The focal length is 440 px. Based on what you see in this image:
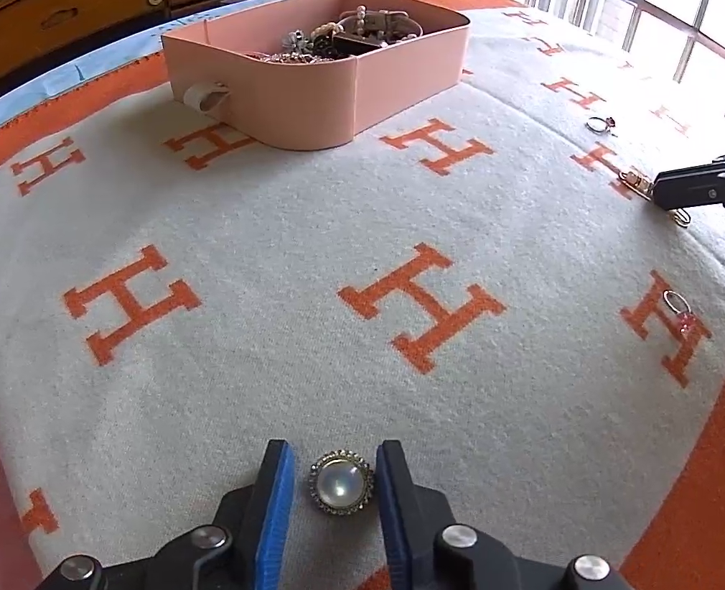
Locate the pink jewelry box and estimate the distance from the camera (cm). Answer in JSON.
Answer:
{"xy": [319, 68], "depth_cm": 18.3}

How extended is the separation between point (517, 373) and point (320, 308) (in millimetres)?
74

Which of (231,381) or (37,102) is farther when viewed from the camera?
(37,102)

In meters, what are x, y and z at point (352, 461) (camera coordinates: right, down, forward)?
(-0.003, 0.048, 0.123)

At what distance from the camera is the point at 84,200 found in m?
0.192

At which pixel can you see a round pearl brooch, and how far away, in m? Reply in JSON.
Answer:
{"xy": [341, 492], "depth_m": 0.117}

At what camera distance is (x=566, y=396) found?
0.465ft

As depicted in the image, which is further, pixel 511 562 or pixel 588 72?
pixel 588 72

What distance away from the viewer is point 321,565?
0.106 metres

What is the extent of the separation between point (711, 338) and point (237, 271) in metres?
0.219

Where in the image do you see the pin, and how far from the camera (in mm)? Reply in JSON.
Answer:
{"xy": [635, 181], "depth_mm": 231}

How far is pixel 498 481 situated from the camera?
0.123 metres

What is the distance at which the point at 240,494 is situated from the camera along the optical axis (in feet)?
0.306

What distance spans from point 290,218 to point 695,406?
192 mm

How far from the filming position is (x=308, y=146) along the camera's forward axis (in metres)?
0.216

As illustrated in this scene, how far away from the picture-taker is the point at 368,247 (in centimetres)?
17.8

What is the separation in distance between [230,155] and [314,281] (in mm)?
97

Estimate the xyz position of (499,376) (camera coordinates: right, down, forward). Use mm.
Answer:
(48, 27, 145)

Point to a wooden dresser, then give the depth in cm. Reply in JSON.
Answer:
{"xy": [61, 25], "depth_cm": 65.6}

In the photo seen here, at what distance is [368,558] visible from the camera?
0.107m

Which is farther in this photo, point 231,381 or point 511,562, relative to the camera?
point 231,381
